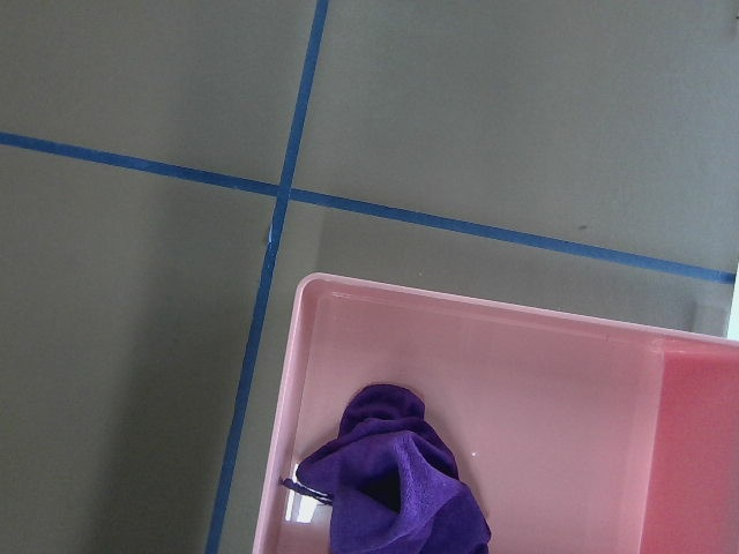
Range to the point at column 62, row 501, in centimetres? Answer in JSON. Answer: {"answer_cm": 42.7}
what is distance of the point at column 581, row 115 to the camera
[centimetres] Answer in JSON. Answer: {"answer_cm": 46.7}
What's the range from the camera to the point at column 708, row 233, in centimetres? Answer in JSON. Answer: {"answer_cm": 46.6}
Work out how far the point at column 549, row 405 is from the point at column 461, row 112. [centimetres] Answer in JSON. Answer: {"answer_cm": 26.1}
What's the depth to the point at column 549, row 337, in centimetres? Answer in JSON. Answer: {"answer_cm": 45.1}
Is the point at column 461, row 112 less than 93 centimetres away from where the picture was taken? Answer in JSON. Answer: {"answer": true}
